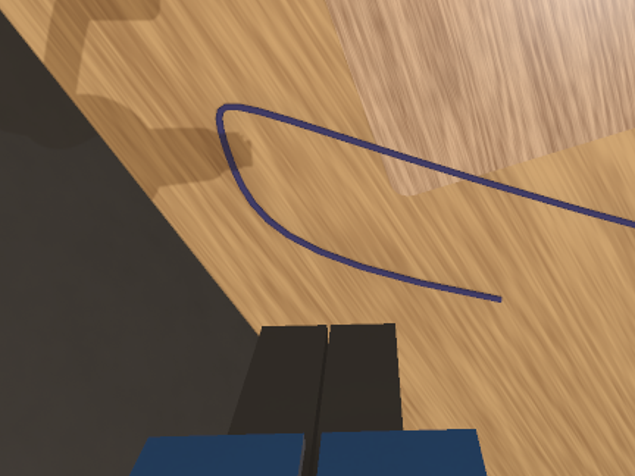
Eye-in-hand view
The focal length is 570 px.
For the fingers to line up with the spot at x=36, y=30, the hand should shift 16.0 cm left.
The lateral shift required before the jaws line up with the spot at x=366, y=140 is 0.7 cm right.
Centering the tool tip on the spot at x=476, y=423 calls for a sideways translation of 7.6 cm right.
